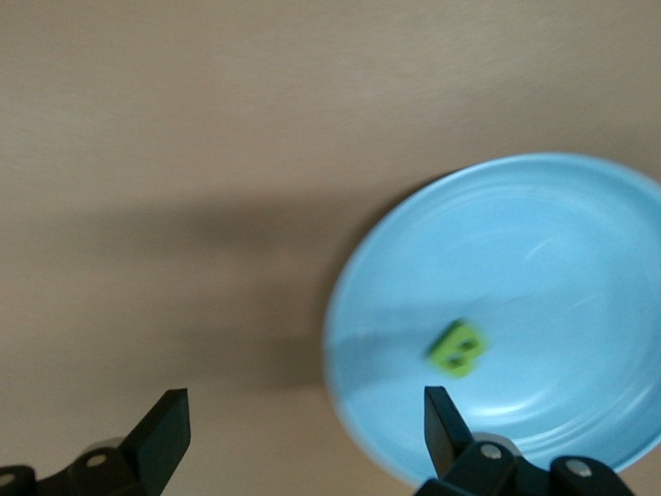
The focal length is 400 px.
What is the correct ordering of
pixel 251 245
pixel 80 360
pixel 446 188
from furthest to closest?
pixel 80 360, pixel 251 245, pixel 446 188

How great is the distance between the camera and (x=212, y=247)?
0.723ft

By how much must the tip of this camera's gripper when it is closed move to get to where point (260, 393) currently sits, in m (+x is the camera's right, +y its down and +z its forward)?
(-0.033, 0.028, 0.080)

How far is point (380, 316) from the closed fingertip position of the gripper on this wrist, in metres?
0.075

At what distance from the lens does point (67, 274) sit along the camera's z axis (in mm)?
226

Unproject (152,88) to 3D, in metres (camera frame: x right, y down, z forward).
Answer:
(-0.091, -0.081, 0.199)

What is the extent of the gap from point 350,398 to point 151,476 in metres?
0.123

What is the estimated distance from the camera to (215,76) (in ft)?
0.649

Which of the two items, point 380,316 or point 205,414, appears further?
point 205,414

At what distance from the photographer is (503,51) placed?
19.3 centimetres

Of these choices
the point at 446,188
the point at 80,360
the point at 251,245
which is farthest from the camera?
the point at 80,360

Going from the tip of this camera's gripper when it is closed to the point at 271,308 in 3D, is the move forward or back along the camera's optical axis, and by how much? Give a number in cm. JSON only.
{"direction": "forward", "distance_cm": 6.5}

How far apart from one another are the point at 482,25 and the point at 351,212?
110mm

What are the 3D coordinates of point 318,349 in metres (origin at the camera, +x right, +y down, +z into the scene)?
(-0.008, 0.059, 0.235)

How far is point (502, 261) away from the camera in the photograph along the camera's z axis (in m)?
0.217

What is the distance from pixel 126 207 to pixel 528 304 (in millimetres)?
227

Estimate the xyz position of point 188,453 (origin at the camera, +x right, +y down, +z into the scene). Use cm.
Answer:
(-9.3, 13.1, 25.6)

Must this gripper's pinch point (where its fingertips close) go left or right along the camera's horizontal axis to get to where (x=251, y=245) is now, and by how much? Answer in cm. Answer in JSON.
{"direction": "left", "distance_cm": 3.4}

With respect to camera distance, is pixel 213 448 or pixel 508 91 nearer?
pixel 508 91

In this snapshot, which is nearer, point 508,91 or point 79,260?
point 508,91

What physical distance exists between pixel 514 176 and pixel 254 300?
0.501ft

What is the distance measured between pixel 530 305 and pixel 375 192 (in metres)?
0.108

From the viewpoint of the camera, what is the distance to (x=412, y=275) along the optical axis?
8.63 inches

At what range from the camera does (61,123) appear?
0.204m

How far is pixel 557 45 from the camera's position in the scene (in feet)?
0.629

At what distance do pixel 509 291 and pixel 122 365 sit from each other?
0.231 metres

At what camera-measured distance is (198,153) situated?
20.7 cm
